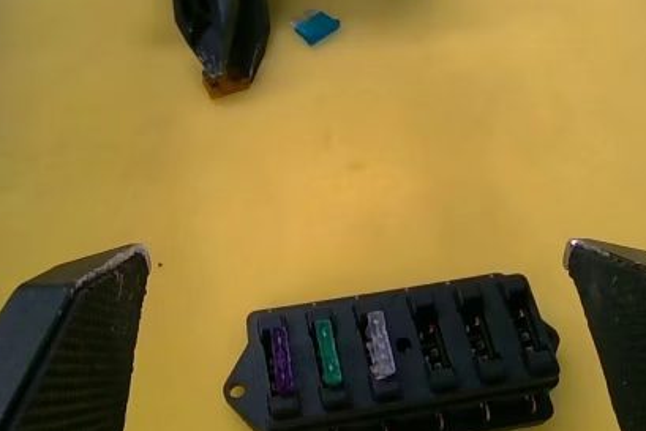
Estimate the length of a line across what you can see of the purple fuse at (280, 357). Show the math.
Actual span ~ 2.0 cm
Opposite edges: (276, 327), (285, 394)
Span in pixels = sqrt((285 - 276)**2 + (394 - 327)**2) = 68 px
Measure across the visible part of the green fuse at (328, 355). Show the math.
Actual span ~ 1.9 cm
Opposite edges: (323, 320), (333, 385)
Span in pixels = sqrt((333 - 323)**2 + (385 - 320)**2) = 66 px
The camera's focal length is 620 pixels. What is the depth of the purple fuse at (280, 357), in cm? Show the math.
Distance = focal length * actual span / span in pixels = 620 * 2.0 / 68 = 18.2 cm
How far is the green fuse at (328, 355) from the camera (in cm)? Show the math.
Distance = focal length * actual span / span in pixels = 620 * 1.9 / 66 = 17.8 cm
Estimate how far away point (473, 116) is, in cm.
26.7
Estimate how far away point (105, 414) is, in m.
0.08
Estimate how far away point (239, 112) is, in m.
0.27
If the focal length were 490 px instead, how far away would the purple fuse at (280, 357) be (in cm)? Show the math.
Distance = focal length * actual span / span in pixels = 490 * 2.0 / 68 = 14.4 cm
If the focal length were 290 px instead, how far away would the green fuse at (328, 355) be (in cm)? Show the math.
Distance = focal length * actual span / span in pixels = 290 * 1.9 / 66 = 8.3 cm
